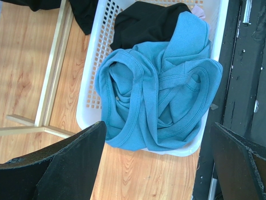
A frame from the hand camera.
The approach depth from the fingertips to the black garment at x=145, y=21 is about 10.0 inches.
To be in line with the black garment at x=145, y=21, the fingertips should slide 1.0 inches left.
